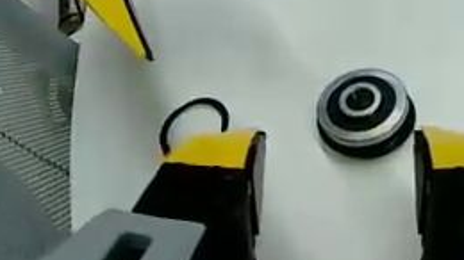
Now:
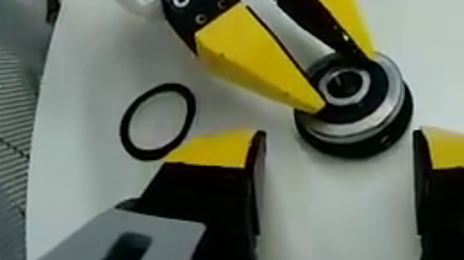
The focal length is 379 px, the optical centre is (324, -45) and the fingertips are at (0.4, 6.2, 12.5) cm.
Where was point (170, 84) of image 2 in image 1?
[204, 99]
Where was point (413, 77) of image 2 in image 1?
[413, 90]
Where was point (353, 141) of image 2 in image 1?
[363, 145]
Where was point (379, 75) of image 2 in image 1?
[388, 91]
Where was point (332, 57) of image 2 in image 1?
[350, 75]
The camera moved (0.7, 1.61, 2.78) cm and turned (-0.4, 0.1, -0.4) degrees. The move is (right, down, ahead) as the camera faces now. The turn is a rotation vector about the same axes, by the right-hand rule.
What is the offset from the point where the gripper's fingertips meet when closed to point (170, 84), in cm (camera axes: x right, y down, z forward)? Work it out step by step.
Same point in image 1: (204, 99)
Lens distortion: too large to triangulate
Depth by eye ≈ 18.0 cm
Right of the camera ≈ -8.1 cm
Down from the camera ≈ 6.8 cm
Offset = (right, down, depth) − fingertips = (-8.1, 6.8, 18.0) − (0.4, 6.2, 12.5) = (-8.5, 0.6, 5.5) cm
Would the fingertips close on that exact spot? no
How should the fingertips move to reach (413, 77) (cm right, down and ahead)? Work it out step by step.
Same point in image 1: (413, 90)
Lens distortion: too large to triangulate
Depth by eye ≈ 14.9 cm
Right of the camera ≈ 3.7 cm
Down from the camera ≈ 5.1 cm
Offset = (right, down, depth) − fingertips = (3.7, 5.1, 14.9) − (0.4, 6.2, 12.5) = (3.3, -1.1, 2.4) cm
Would the fingertips close on that exact spot? no
